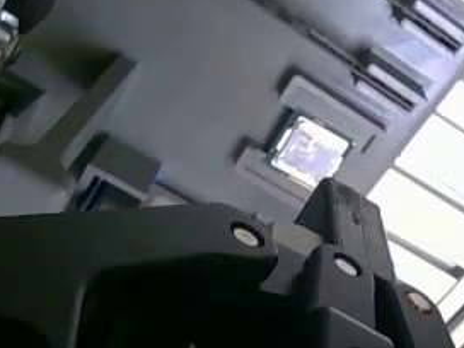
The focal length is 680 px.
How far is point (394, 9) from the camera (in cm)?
32.8
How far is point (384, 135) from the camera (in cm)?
36.1
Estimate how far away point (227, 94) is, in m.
0.353
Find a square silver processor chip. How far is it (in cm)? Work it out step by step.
Position in the image: (309, 152)
Endpoints: (280, 135), (337, 169)
Span in pixels = √((337 - 280)² + (169 - 135)²) = 66 px
Real span ≈ 3.6 cm
Distance = focal length × real span / span in pixels = 680 × 3.6 / 66 = 37.1 cm
